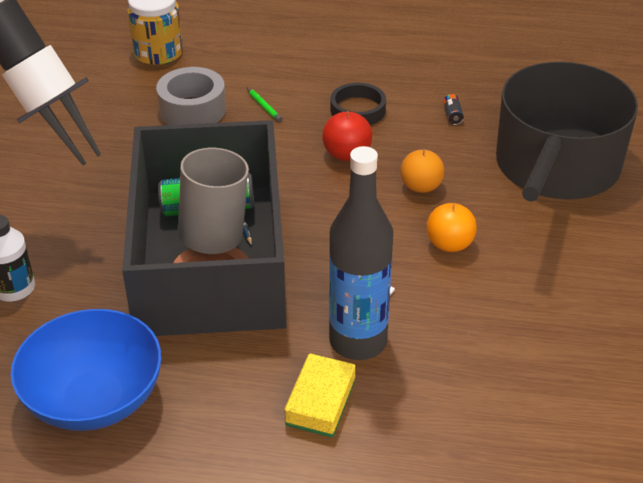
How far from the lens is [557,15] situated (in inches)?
79.42

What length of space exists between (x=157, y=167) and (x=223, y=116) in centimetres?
22.0

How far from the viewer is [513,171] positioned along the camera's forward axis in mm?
1641

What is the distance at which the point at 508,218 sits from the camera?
62.70 inches

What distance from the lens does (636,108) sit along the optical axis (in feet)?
5.250

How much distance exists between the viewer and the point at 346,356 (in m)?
1.390

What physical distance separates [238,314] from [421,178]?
14.54 inches

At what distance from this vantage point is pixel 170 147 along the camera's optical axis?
1578mm

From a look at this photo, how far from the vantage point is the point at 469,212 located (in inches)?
59.64

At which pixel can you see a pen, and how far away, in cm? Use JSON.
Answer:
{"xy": [265, 105], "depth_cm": 178.9}

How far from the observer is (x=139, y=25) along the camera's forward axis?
1.841 metres

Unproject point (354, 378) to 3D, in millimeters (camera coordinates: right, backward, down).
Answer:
(41, -1351, 170)

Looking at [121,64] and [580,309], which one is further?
[121,64]

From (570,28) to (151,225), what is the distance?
88.9 cm

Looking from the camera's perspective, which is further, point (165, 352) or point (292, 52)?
point (292, 52)

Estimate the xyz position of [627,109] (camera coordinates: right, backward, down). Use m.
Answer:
(0.465, -1.650, -0.201)

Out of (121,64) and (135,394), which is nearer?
(135,394)

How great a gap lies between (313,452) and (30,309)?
1.465ft
